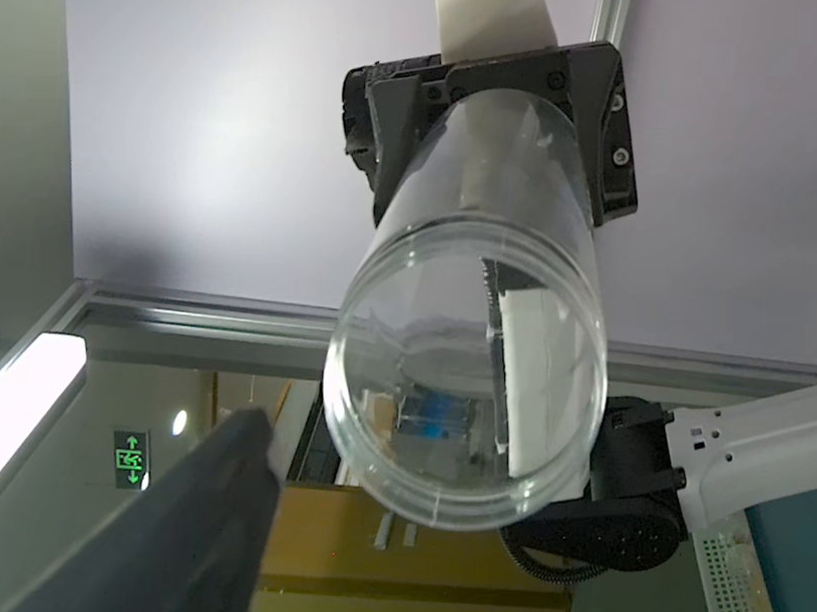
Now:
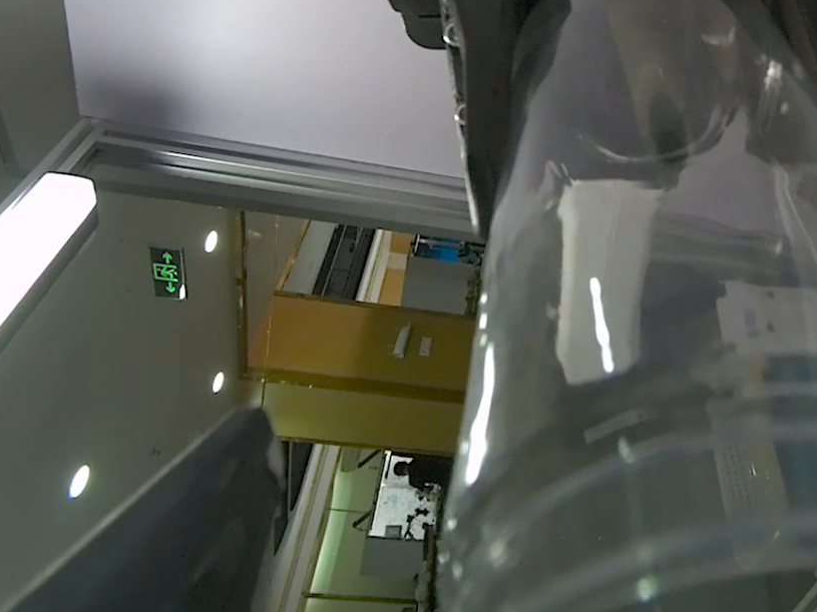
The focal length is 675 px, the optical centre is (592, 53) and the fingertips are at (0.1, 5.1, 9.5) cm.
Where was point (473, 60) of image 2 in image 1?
[383, 172]
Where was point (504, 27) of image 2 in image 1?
[404, 149]
